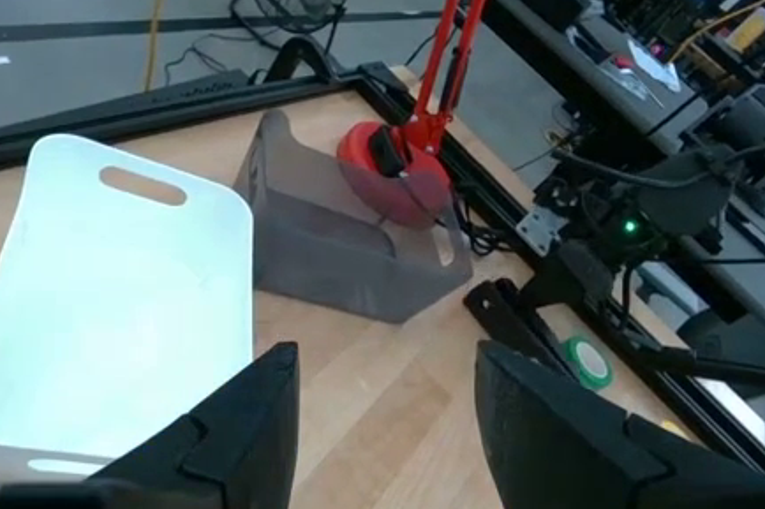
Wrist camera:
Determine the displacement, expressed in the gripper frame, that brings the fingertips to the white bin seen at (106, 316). 5.2 inches left, 3.1 inches down, 7.3 inches forward.
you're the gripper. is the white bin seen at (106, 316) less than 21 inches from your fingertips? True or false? True.
